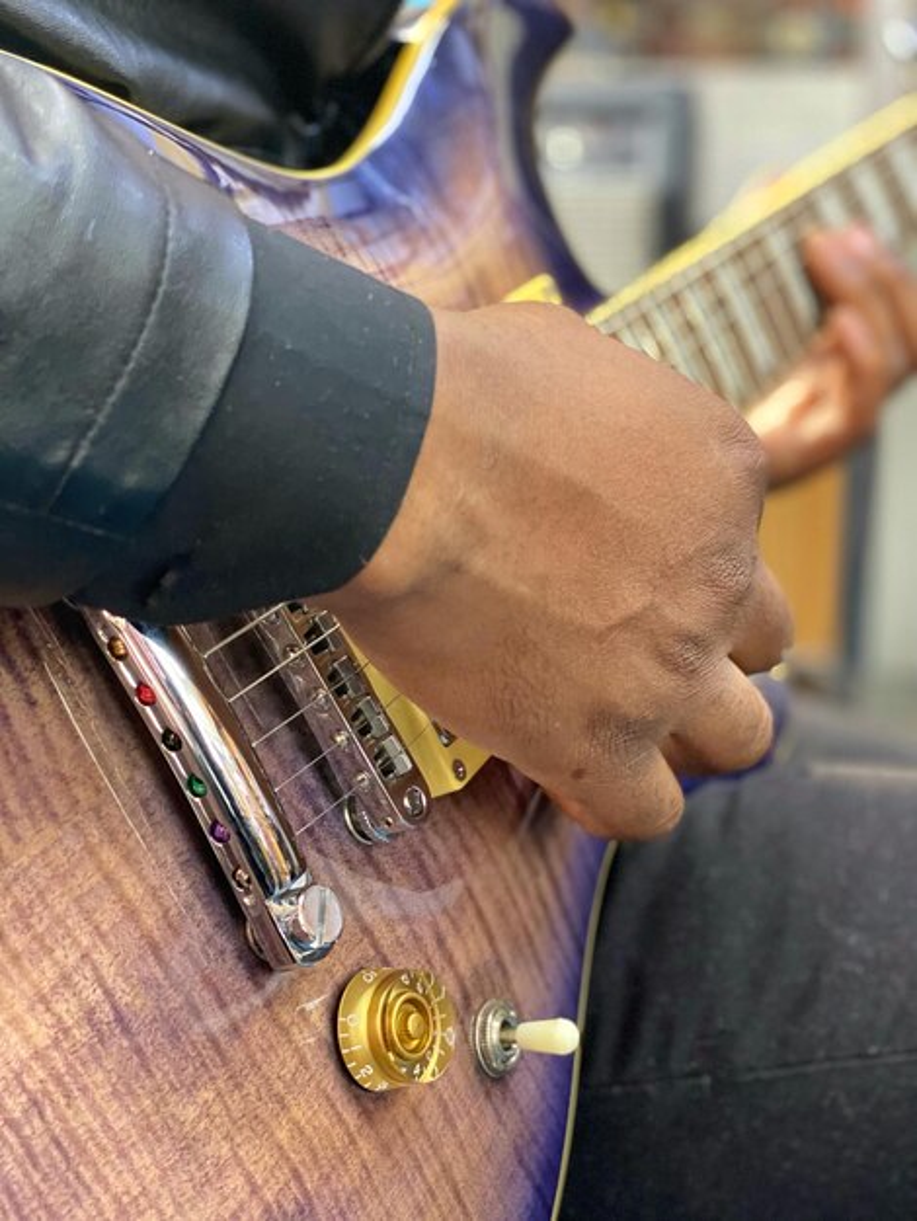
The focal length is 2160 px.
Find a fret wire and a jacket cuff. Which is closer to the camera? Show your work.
Fret wire: at (769, 301), depth: about 80.0 cm
Jacket cuff: at (287, 447), depth: about 43.8 cm
Comparison: 43.8 < 80.0
Closer to the camera: jacket cuff
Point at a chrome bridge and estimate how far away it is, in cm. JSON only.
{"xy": [276, 744], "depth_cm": 51.2}
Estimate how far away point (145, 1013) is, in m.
0.469
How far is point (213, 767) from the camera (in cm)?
48.5
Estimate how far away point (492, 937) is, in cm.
55.3
